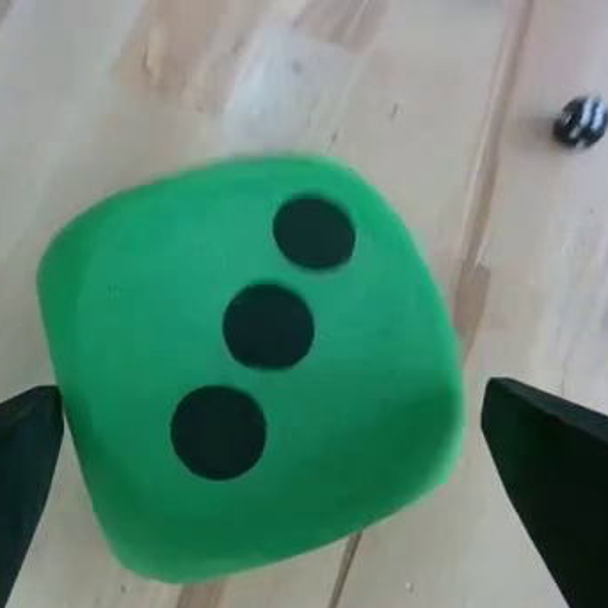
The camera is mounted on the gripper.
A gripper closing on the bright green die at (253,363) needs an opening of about three inches.
